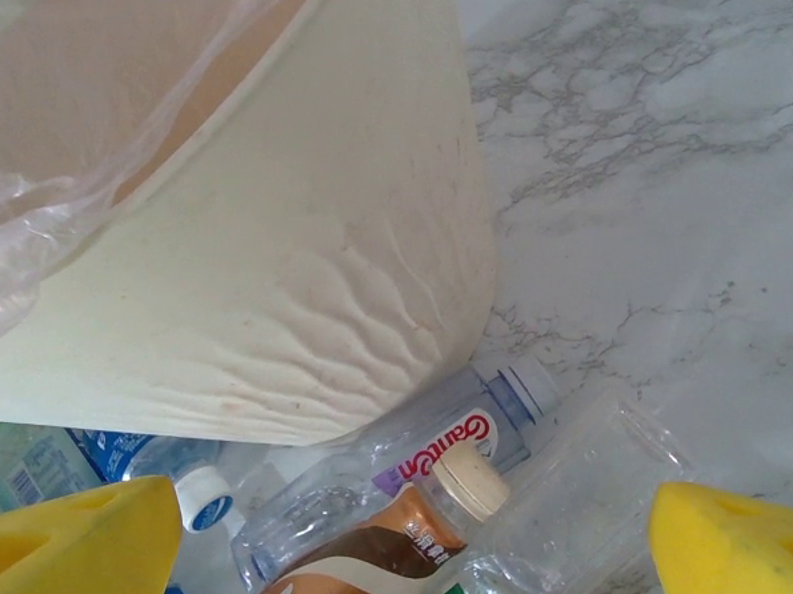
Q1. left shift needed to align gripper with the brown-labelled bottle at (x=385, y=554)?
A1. yes

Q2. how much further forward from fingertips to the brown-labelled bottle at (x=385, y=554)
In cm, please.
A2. 7.9 centimetres in the pointing direction.

